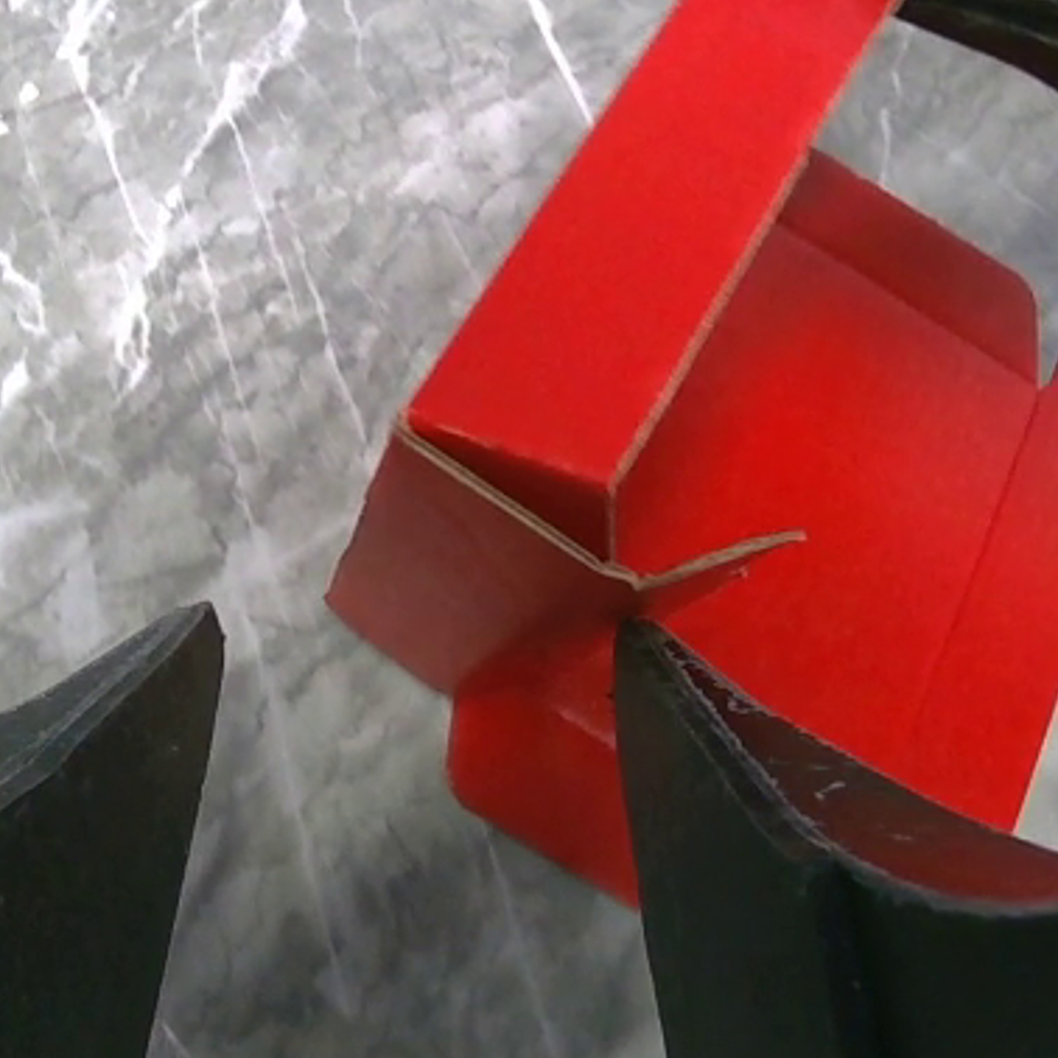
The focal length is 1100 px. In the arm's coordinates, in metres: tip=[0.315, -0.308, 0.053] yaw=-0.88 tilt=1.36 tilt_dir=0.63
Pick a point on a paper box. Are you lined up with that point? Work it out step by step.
Paper box: pixel (734, 407)
Spot straight below the gripper: (411, 641)
Error right in the picture ≈ 0.065 m
Error up in the picture ≈ 0.060 m
Picture right, in the arm's axes = (cos(yaw), sin(yaw)) = (cos(-0.88), sin(-0.88)) = (0.637, -0.771)
Picture up, in the arm's axes = (-sin(yaw), cos(yaw)) = (0.771, 0.637)
Move = error right * picture right + error up * picture up = 0.065 * (0.637, -0.771) + 0.060 * (0.771, 0.637) = (0.088, -0.012) m
New position = tip + move = (0.315, -0.308) + (0.088, -0.012) = (0.403, -0.320) m
Length of the move = sqrt(0.088^2 + (-0.012)^2) = 0.089 m
Lined up (within 0.02 m)? 0.089 >= 0.02, so no
